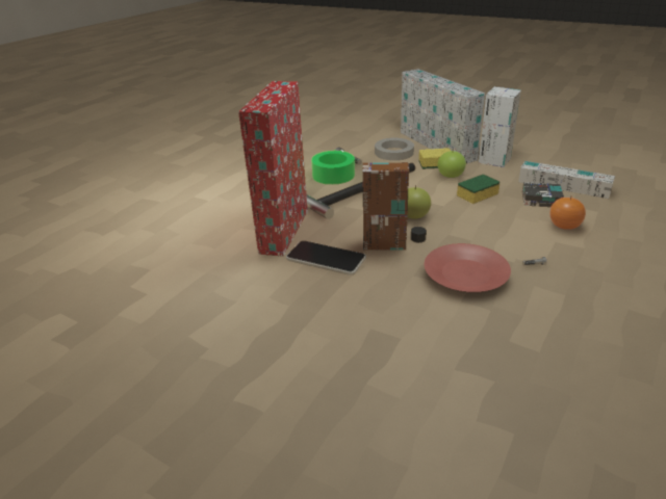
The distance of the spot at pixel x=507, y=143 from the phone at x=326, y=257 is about 2 ft.
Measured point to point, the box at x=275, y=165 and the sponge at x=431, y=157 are 2 ft apart.
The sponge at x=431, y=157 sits 5 ft from the camera.
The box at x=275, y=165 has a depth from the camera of 3 ft.
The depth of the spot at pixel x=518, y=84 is 7 ft.
